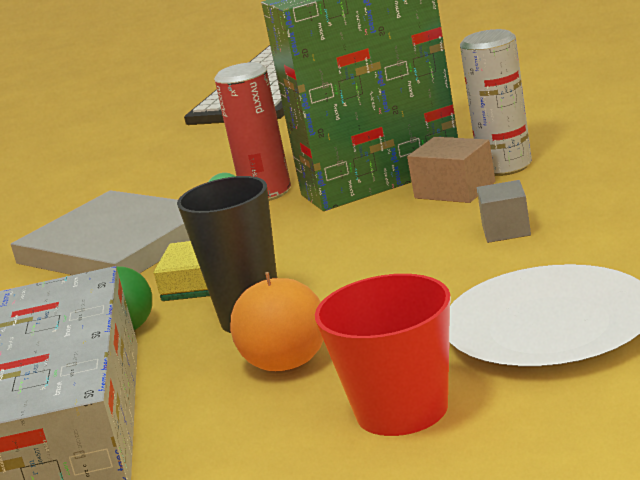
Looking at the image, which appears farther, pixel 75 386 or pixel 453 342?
pixel 453 342

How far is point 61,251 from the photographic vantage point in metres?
1.225

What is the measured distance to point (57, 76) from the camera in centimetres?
196.1

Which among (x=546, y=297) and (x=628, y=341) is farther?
(x=546, y=297)

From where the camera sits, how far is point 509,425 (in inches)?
33.44

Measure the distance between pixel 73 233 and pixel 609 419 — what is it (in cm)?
61.9

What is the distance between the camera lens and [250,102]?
1265 millimetres

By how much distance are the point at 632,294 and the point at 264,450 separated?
300 millimetres

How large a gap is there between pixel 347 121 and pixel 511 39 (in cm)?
17.2

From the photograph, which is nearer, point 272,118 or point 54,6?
point 272,118

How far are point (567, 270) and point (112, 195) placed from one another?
53.4 cm

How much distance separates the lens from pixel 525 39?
1.671 m

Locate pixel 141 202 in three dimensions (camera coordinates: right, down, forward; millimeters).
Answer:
(-181, -38, 1309)

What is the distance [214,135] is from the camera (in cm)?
154.4

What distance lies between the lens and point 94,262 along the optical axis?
1193 millimetres

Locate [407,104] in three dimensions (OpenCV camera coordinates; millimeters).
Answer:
(85, -132, 1254)

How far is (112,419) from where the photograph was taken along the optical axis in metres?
0.850
